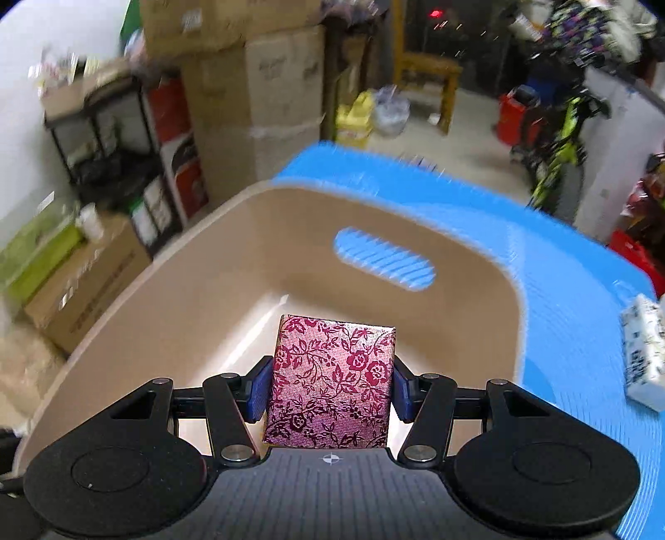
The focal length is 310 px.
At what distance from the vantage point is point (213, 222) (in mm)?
185

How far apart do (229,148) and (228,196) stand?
7.59 inches

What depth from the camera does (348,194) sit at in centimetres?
20.7

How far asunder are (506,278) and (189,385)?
242 millimetres

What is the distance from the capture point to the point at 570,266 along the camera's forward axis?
34.5 centimetres

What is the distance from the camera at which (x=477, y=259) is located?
18.4 centimetres

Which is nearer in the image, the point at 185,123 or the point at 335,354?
the point at 335,354

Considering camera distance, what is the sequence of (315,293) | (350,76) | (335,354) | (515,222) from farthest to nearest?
(350,76), (515,222), (315,293), (335,354)

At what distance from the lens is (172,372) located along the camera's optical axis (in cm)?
20.0

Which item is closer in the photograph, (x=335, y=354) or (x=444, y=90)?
(x=335, y=354)

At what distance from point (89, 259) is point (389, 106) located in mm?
1473

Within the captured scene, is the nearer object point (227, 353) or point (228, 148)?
point (227, 353)

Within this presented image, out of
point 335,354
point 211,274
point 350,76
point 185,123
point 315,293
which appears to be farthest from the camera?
point 350,76

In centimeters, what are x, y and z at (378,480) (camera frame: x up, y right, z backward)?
(-3.5, 0.8, -5.0)

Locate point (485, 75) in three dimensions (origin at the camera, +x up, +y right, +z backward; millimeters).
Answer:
(2025, 1413, -2098)

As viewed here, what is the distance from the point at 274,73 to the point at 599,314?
2.824 feet

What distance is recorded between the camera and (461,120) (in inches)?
69.25

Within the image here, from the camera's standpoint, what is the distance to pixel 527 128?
3.739 feet

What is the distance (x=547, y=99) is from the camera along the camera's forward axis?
124.1 cm

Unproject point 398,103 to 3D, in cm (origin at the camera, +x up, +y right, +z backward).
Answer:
(98.7, 33.8, -136.8)

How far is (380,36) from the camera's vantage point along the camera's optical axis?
47.72 inches

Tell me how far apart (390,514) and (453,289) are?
0.185 metres

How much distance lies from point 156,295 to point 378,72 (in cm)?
179.1
